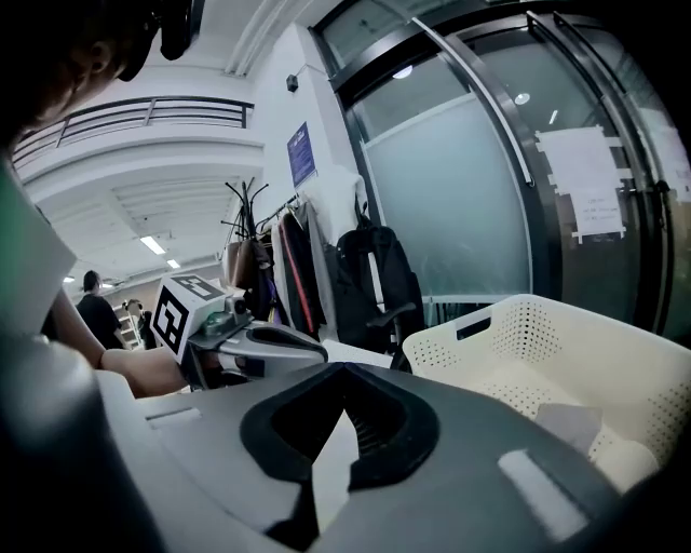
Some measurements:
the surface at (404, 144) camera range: 35 inches.
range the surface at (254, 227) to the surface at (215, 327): 41 inches.
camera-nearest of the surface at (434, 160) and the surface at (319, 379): The surface at (319, 379).
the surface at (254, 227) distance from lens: 38 inches.
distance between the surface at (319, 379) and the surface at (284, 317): 36 inches.
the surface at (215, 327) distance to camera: 5 inches.
